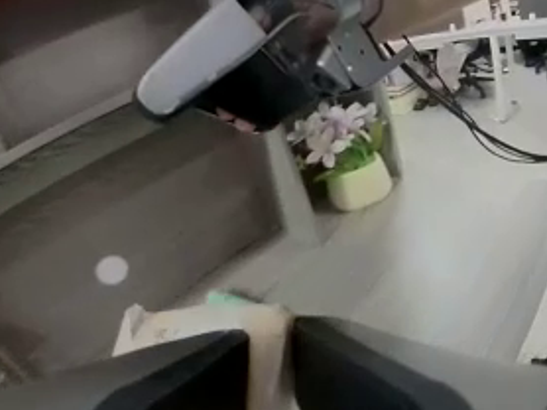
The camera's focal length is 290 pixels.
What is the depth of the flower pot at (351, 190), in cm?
55.8
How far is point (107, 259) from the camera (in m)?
0.429
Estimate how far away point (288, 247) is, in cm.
51.4
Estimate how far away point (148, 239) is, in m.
0.462
